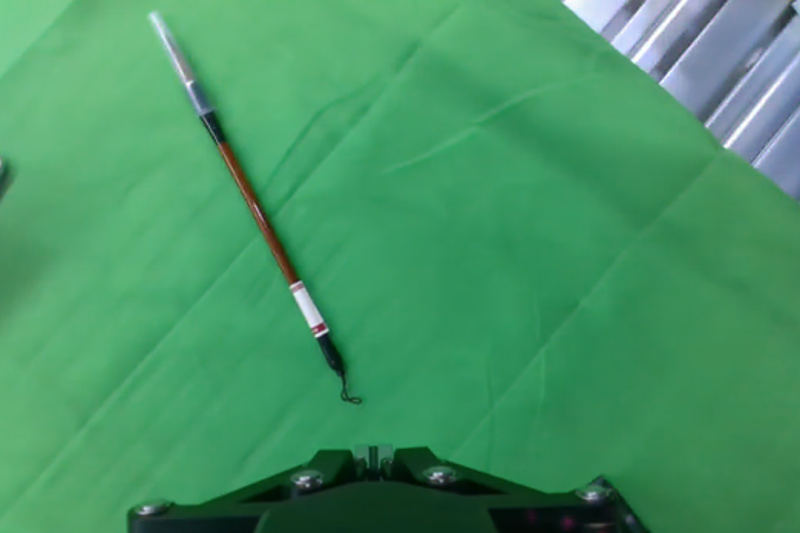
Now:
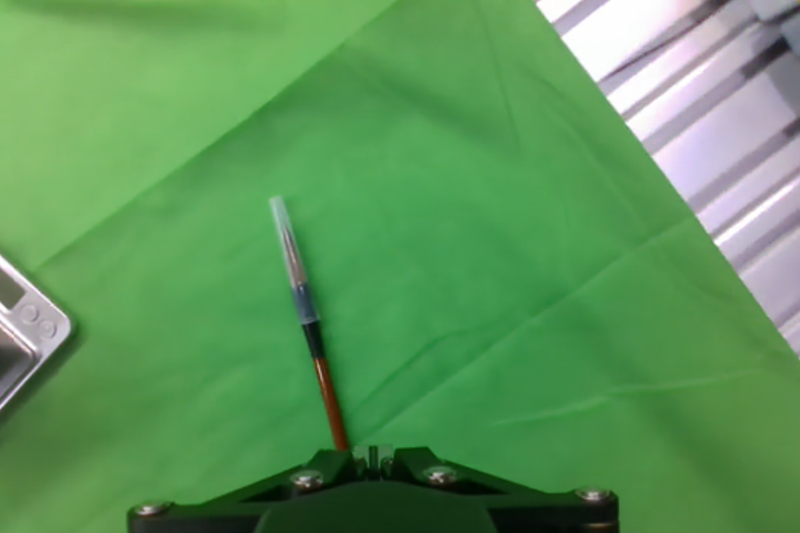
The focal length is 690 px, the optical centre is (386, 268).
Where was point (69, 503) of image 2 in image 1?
[30, 322]
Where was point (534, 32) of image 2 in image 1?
out of view
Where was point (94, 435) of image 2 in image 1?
[40, 257]
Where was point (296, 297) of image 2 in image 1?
[190, 94]
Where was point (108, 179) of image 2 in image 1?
[7, 33]
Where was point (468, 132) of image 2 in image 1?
out of view
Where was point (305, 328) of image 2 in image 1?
[203, 119]
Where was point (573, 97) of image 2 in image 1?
out of view
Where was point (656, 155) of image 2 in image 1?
out of view
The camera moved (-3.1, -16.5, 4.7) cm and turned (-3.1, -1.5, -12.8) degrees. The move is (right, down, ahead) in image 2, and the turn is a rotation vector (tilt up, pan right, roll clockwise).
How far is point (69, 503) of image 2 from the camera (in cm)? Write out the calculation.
Match in image 1: (30, 322)
Lens distortion: small
Corrected for the turn = (30, 322) rotated by (3.1, 1.5, 12.8) degrees = (53, 207)
Shift in y = 207 - 503 = -296 px
Pixels from centre = 207 - 268 = -61 px
Depth = (focal length · move down - pixels from centre · move ahead) / shift = (690 · (-16.5) - (-61) · 4.7) / (-296) = (-11385 - (-286.7)) / (-296) = -11098.3 / (-296) = 37.5 cm
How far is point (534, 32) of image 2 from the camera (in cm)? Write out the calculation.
Match in image 1: out of view, so can't triangulate
Estimated depth ≈ 36.9 cm
